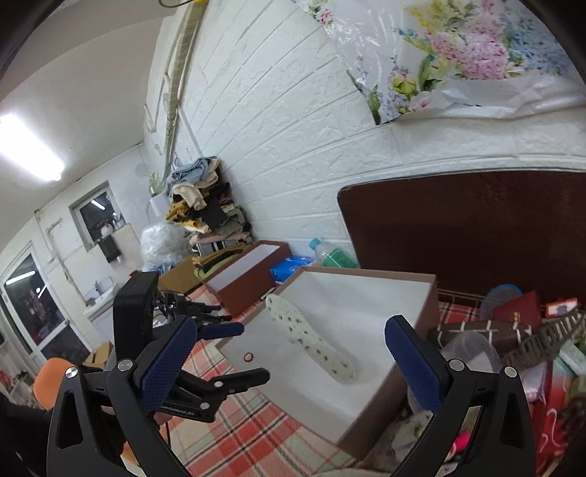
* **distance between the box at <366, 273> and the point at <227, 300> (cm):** 43
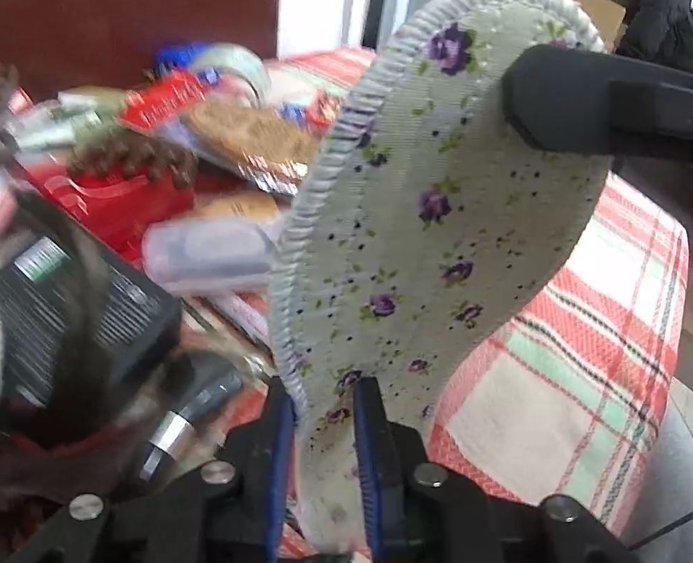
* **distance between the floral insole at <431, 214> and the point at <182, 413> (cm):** 16
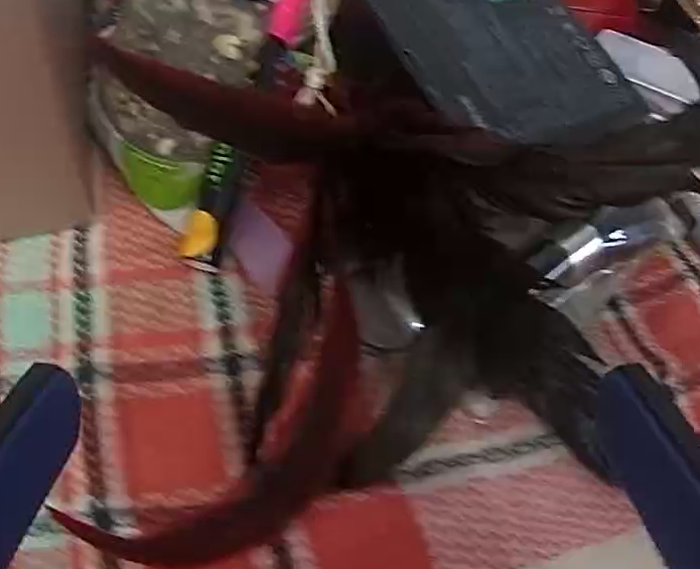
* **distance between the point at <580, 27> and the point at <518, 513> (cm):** 19
